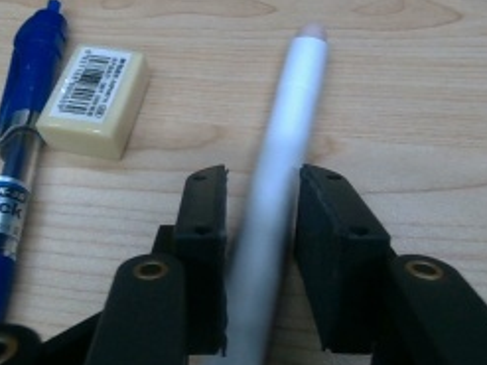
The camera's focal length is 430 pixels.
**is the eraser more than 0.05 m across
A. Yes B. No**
B. No

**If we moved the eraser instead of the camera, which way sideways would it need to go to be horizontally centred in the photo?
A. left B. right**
B. right

